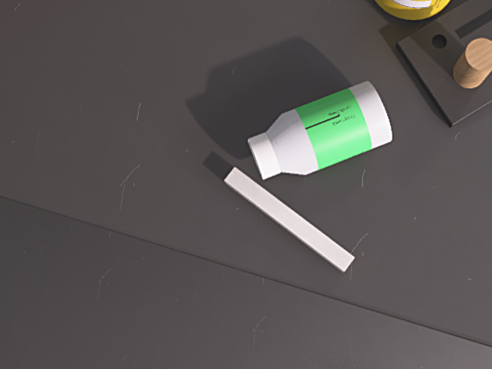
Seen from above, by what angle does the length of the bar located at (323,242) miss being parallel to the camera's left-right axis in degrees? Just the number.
38
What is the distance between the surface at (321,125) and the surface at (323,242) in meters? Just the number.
0.083
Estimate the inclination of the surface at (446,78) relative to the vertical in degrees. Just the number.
90
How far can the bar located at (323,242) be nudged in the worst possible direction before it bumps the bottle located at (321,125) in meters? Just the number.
0.006
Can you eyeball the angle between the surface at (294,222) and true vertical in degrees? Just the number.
90
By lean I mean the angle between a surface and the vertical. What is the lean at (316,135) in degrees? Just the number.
79
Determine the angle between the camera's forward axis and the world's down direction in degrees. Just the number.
10
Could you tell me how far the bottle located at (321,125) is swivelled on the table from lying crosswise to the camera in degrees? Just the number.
21
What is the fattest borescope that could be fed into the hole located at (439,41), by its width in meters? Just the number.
0.011
